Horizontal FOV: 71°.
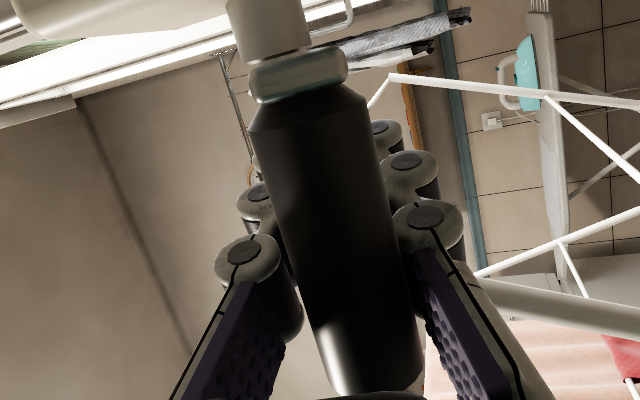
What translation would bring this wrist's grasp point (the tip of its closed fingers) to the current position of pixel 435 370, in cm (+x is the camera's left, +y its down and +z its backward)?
(-17.1, 27.5, -53.5)

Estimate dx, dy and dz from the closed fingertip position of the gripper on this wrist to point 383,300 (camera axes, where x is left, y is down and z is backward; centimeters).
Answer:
(-0.6, 3.3, 6.6)

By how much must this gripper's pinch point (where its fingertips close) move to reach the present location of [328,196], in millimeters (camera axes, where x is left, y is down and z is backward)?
(5, 13, 74)

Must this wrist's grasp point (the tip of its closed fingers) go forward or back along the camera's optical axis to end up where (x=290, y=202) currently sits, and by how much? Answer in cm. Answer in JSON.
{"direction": "back", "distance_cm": 7.2}

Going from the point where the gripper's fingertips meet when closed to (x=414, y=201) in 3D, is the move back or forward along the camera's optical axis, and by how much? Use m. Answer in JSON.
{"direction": "back", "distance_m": 0.047}

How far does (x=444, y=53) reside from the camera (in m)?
1.996

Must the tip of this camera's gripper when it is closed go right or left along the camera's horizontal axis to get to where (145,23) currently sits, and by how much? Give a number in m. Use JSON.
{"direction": "left", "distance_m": 0.063}

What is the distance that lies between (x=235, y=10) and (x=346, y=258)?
9.4cm

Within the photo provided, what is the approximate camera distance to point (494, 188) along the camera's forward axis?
7.209ft

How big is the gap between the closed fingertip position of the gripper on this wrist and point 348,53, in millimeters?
1224

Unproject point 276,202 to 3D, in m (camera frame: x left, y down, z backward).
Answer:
(0.008, 0.000, -0.080)

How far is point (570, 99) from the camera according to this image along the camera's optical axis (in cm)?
69.2

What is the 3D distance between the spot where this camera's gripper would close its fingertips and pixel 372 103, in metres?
0.425

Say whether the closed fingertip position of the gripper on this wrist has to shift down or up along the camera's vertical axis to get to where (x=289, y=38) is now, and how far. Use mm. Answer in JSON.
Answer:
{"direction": "up", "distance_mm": 36}

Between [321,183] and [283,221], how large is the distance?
1.2cm

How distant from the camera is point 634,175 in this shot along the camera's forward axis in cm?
37.0

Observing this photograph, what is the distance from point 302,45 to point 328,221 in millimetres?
83

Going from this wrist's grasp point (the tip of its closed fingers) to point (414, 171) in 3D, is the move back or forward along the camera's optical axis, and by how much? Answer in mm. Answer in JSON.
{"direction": "back", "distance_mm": 41}

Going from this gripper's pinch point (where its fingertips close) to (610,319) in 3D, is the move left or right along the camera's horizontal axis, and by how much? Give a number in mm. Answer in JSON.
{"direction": "right", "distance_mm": 112}

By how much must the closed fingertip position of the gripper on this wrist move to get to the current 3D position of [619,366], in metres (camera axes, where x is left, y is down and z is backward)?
(-0.336, 0.204, -0.361)
